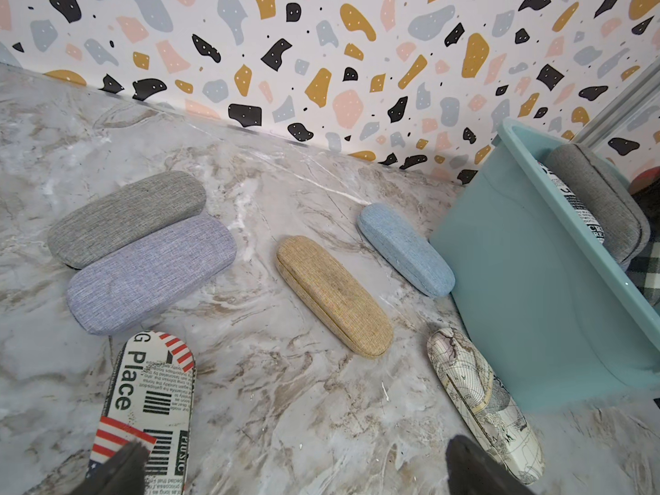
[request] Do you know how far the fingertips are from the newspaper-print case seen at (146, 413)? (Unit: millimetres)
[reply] Measured at the fingertips, my distance to the newspaper-print case seen at (146, 413) is 164 mm.
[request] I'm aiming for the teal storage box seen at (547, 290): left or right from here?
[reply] For alignment with the teal storage box seen at (547, 290), the direction of travel is right.
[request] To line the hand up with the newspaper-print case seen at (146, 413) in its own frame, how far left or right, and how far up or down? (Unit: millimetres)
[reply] The alignment correction needed for the newspaper-print case seen at (146, 413) in the gripper's frame is 104 mm left and 87 mm down.
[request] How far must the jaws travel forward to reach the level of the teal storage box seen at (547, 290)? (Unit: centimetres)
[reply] The teal storage box seen at (547, 290) lies ahead of the gripper tips, along the gripper axis, by 20.8 cm.
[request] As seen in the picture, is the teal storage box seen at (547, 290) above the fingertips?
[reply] Yes.
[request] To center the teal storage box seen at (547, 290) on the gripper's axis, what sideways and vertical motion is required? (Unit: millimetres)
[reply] The alignment correction needed for the teal storage box seen at (547, 290) in the tool frame is 255 mm right and 58 mm down.
